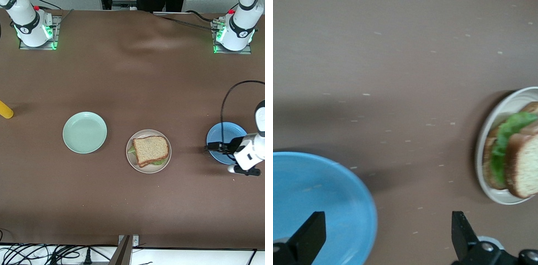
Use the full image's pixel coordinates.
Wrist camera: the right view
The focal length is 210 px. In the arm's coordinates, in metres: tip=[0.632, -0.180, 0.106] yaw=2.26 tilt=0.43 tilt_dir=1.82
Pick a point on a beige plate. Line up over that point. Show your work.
Beige plate: at (488, 128)
Where the gripper would land: (359, 162)
Offset right in the picture ≈ 0.188 m
Offset up in the picture ≈ 0.027 m
Picture right, in the arm's axes = (cos(yaw), sin(yaw)) = (cos(2.26), sin(2.26)) = (-0.636, 0.772)
Picture up, in the arm's axes = (-sin(yaw), cos(yaw)) = (-0.772, -0.636)
Move = offset right × picture right + offset up × picture up = 0.188 × (-0.636, 0.772) + 0.027 × (-0.772, -0.636) = (-0.140, 0.128) m
New position = tip + move = (0.632, -0.180) + (-0.140, 0.128) = (0.492, -0.052) m
Distance to move = √((-0.140)² + 0.128²) = 0.190 m
Already lined up (within 0.02 m)? 0.190 ≥ 0.02, so no
